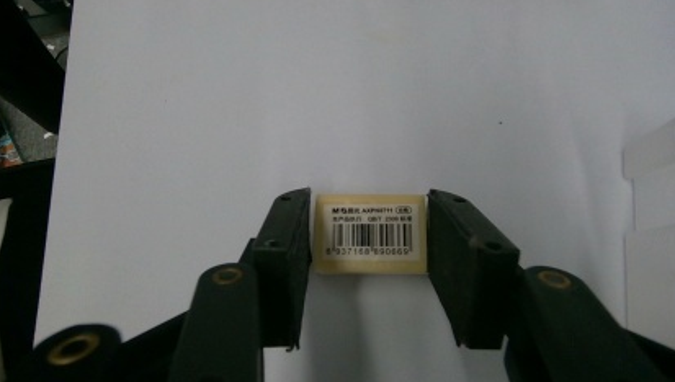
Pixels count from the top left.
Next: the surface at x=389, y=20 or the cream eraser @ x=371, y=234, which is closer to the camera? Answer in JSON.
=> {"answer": "cream eraser @ x=371, y=234"}
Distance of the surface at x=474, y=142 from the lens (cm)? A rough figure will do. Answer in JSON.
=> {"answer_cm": 12}
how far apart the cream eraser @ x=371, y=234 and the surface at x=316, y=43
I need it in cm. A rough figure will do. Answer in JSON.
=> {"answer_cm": 8}
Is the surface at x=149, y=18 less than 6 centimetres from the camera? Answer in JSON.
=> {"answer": false}
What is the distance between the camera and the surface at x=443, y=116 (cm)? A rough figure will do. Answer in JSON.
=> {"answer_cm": 12}
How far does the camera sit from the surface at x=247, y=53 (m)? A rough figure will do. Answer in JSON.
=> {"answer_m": 0.14}
